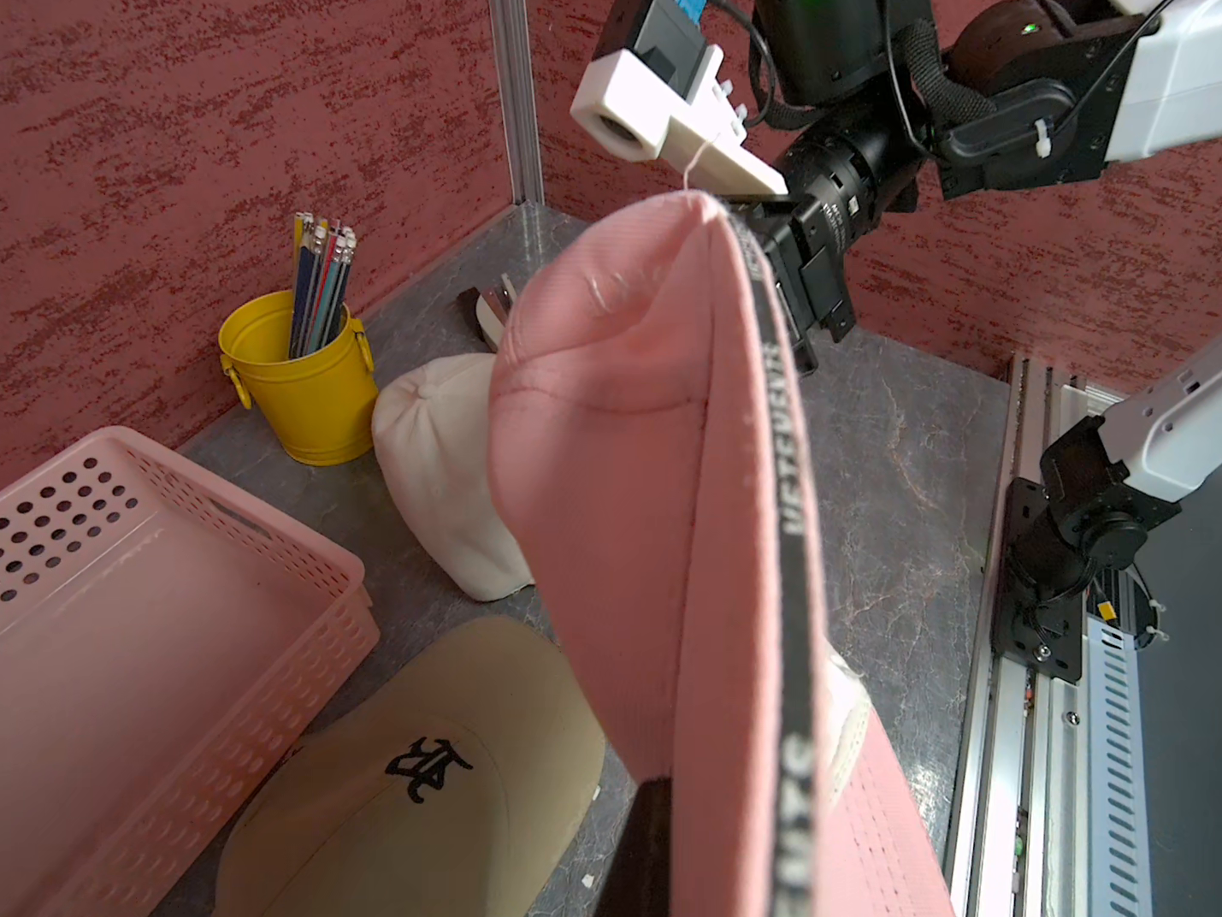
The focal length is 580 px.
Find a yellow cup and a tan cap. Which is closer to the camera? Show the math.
Yellow cup: pixel (315, 393), depth ≈ 48.2 cm
Tan cap: pixel (396, 847), depth ≈ 30.0 cm
Compare the depths: 30.0 < 48.2
Closer to the camera: tan cap
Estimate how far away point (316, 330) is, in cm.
48.1
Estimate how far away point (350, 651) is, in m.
0.412
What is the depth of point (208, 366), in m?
0.556
